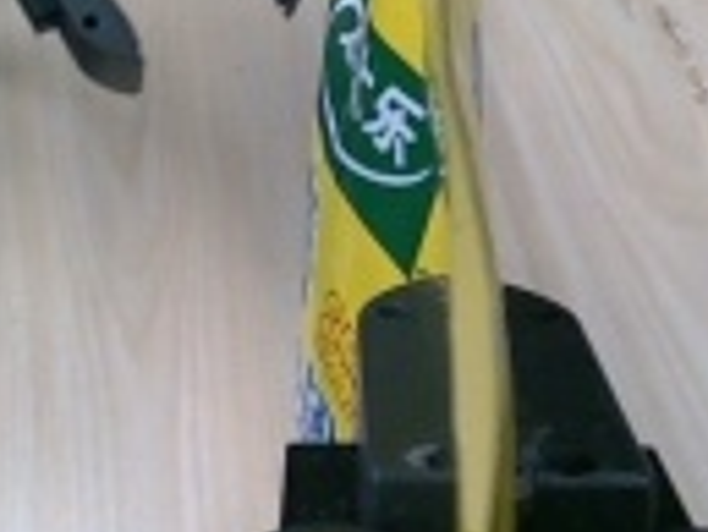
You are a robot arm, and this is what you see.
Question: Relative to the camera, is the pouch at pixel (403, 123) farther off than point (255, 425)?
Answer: Nope.

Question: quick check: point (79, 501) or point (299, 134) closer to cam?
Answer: Going with point (79, 501).

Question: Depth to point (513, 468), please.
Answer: Its depth is about 79 mm.

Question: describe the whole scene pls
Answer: A yellow package with a green diamond-shaped logo and white lettering sits on a pale wood-grain surface. A black gripper part covers its lower end, and a tan-yellow strip runs down in front of it. Another dark part pokes in at the top left, and the image is fairly blurry.

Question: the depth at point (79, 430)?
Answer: About 343 mm.

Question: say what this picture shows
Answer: A close, blurry view of a yellow and green printed package on a light wood-look surface, with black gripper parts and a yellowish band in front of it.

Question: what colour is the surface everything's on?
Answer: It's a pale beige wood-grain colour.

